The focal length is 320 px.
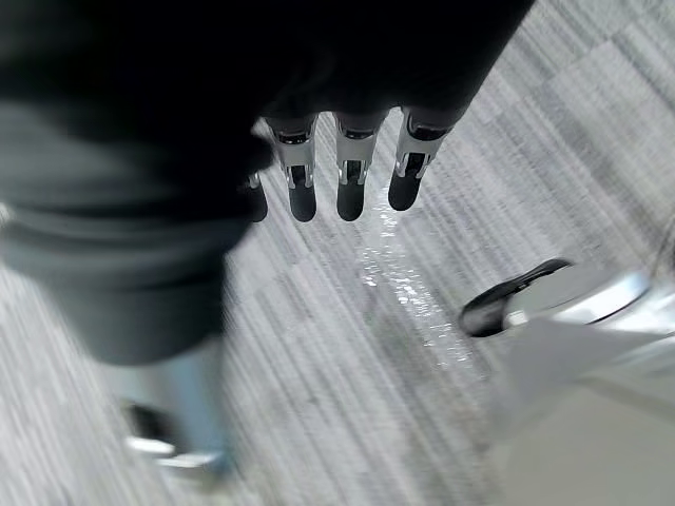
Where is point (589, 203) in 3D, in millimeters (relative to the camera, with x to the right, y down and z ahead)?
(414, -99, 508)

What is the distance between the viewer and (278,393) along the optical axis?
2.115 feet

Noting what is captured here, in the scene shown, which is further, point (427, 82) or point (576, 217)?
point (576, 217)

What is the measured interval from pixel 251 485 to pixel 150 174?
2.518ft

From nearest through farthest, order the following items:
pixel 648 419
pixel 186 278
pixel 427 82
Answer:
pixel 427 82, pixel 186 278, pixel 648 419

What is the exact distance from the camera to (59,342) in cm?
89.7

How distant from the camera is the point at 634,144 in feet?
1.63

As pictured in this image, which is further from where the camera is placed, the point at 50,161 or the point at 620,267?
the point at 620,267

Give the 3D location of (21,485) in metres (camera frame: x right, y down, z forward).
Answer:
(-1.008, 0.721, 1.017)

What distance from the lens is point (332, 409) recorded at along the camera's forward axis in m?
0.61

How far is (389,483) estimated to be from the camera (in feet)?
1.93

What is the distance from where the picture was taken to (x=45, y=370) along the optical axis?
3.038 feet

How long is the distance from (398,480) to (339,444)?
0.12 m

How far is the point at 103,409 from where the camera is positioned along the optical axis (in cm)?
82.0

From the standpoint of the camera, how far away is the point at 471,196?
553 millimetres

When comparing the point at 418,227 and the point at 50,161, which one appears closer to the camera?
the point at 50,161

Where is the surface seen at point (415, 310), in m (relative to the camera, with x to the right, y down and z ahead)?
(0.155, 0.080, 0.574)

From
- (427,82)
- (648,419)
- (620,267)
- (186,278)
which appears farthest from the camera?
(620,267)

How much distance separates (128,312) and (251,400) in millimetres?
602

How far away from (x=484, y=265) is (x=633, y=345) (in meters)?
0.30

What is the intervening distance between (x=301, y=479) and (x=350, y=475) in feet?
0.32

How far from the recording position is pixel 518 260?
52.7 centimetres

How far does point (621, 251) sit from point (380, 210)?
0.38 m
